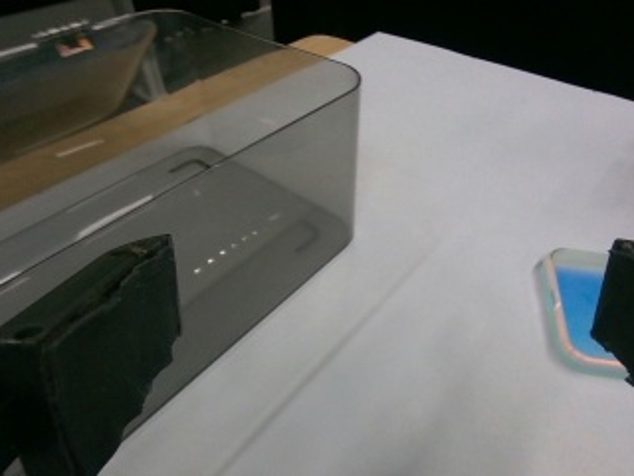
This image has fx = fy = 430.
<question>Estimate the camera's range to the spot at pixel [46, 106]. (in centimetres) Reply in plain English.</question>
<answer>The camera is separated from the spot at pixel [46, 106] by 26.1 cm.</answer>
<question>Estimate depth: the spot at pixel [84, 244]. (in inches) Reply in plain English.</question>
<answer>Along the camera's viewing axis, the spot at pixel [84, 244] is 4.8 in out.</answer>
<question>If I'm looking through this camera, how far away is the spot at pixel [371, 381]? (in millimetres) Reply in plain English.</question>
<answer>The z-distance from the camera to the spot at pixel [371, 381] is 197 mm.</answer>
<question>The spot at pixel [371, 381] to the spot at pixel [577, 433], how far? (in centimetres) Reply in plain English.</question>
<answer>Between the spot at pixel [371, 381] and the spot at pixel [577, 433], the distance is 9.0 cm.</answer>
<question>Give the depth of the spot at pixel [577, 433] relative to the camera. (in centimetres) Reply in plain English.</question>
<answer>The z-distance from the camera to the spot at pixel [577, 433] is 17.4 cm.</answer>
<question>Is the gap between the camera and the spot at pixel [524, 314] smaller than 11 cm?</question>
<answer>no</answer>
